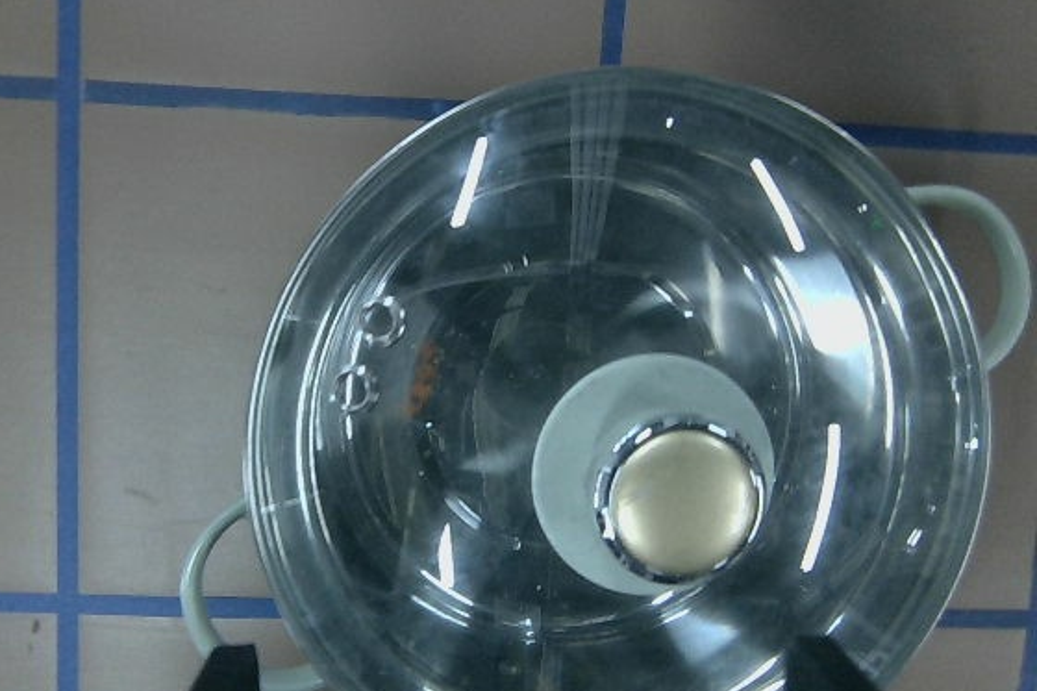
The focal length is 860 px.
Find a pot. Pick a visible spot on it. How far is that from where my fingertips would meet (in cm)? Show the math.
Where the fingertips would meet: pixel (515, 658), depth ~ 16.0 cm
Pot: pixel (619, 402), depth ~ 24.1 cm
Forward = object depth - fingertip depth = 24.1 - 16.0 = 8.1 cm
Right of the fingertips ~ 3.5 cm
Down from the fingertips ~ -4.3 cm
Distance = sqrt(forward**2 + right**2 + down**2) = sqrt(8.1**2 + 3.5**2 + (-4.3)**2) = 9.8 cm
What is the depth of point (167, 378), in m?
0.400
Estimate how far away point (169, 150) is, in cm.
38.7
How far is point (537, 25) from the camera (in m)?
0.389
